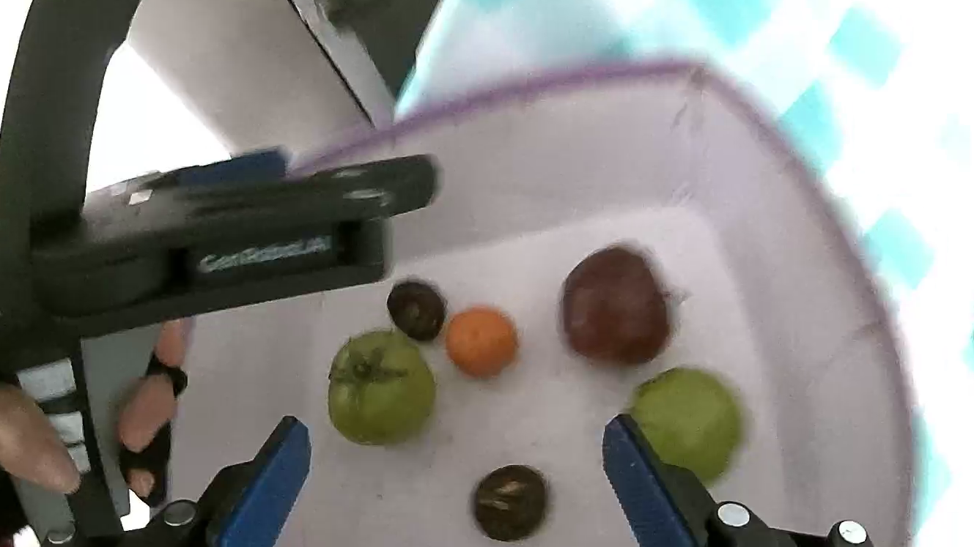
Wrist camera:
If the large dark red-brown fruit at (615, 314) and the small dark round fruit at (509, 503) were both measured, the longer would be the large dark red-brown fruit.
The large dark red-brown fruit at (615, 314) lies, in relation to the green tomato at (382, 390), on the right side of it in the image.
The green tomato at (382, 390) is the target; the vertical direction the small dark round fruit at (509, 503) needs to travel in the image is up.
